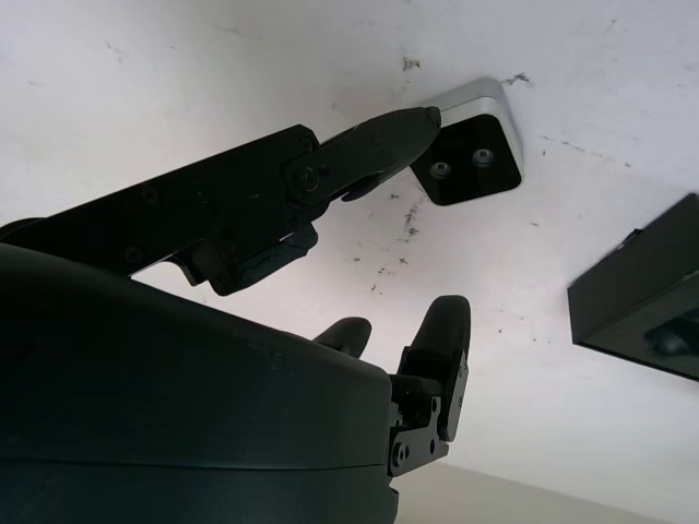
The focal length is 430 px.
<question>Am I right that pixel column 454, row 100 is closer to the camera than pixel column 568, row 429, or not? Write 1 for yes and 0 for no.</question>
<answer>1</answer>
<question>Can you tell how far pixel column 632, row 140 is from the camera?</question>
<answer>Approx. 169 millimetres.</answer>
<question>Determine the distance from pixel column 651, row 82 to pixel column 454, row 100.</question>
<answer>Approx. 68 millimetres.</answer>
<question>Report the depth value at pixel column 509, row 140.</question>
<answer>Approx. 160 millimetres.</answer>
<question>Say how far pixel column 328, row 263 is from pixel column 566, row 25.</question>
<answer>Approx. 187 millimetres.</answer>
